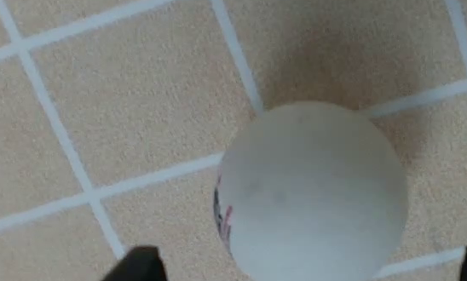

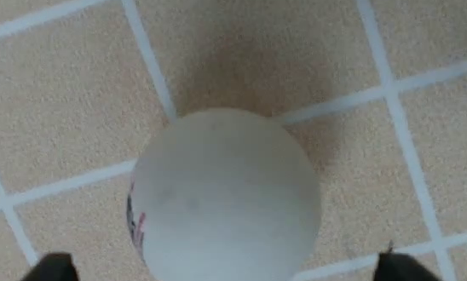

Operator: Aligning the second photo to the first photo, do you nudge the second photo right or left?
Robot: right
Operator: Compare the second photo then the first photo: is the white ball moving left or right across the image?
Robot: right
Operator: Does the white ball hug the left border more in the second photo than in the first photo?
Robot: yes
